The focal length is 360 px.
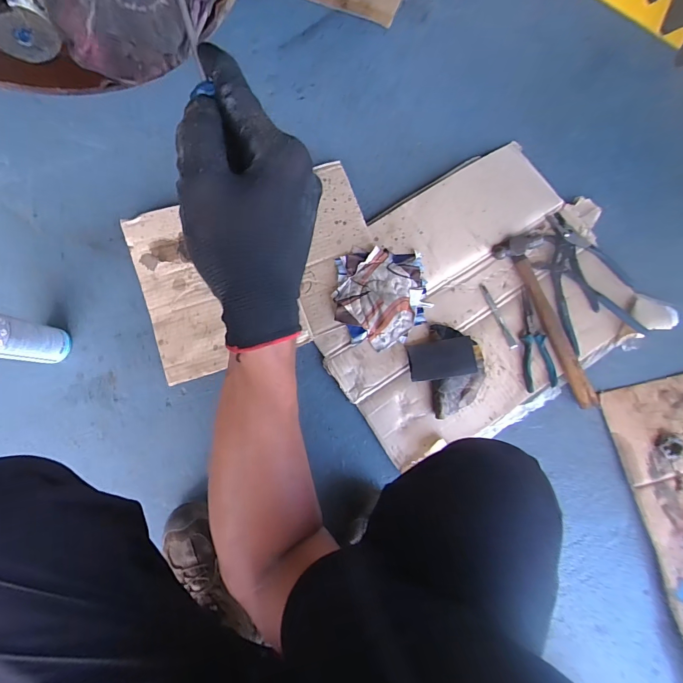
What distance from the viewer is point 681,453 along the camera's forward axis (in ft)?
2.484

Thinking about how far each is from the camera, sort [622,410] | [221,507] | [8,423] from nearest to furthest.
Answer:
[221,507], [8,423], [622,410]

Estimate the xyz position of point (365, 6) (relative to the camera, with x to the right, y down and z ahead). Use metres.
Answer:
(0.053, -0.751, 0.806)

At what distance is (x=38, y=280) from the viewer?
687 millimetres

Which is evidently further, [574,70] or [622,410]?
[574,70]

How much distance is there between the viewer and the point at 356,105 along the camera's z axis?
0.773 metres

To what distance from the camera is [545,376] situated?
69.1 cm

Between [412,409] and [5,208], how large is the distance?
35.82 inches

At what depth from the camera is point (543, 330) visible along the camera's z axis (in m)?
0.683

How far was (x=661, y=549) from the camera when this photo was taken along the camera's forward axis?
714mm

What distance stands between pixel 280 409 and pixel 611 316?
2.485 feet

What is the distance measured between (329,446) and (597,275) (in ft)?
2.206

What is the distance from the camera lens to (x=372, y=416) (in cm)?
66.1

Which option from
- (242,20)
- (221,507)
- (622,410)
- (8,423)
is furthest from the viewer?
(242,20)

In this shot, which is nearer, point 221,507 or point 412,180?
point 221,507

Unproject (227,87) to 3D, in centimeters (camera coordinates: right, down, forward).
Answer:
(-6.7, -15.0, 21.2)

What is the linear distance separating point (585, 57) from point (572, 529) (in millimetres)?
983

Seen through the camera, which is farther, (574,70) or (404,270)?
(574,70)

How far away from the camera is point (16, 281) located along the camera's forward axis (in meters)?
0.677

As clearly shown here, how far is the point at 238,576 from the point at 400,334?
47.0cm

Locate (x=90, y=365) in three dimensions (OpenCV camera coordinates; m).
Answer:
(-0.457, 0.043, 0.654)

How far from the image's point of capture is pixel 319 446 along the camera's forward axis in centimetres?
65.1

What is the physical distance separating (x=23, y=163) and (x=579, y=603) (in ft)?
4.476
